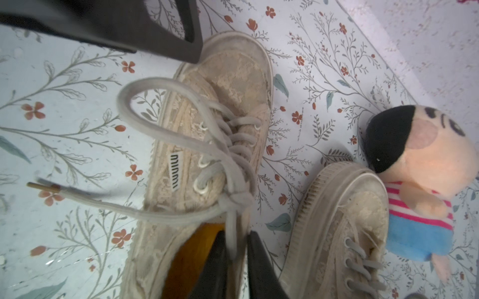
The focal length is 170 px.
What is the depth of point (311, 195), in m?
0.19
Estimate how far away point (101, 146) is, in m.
0.14
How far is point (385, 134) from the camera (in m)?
0.21
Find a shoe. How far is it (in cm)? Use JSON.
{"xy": [340, 228], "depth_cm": 16.0}
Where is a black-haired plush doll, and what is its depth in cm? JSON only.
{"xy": [421, 155], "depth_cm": 17.7}
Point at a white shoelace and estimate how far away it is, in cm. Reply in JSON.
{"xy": [373, 287], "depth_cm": 14.3}
